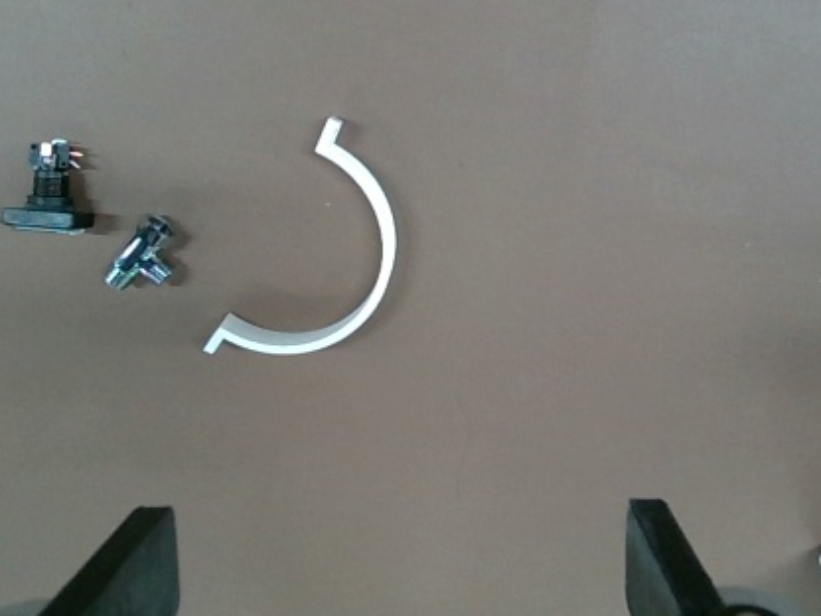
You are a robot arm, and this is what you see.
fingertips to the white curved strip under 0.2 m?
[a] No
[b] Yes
[a] No
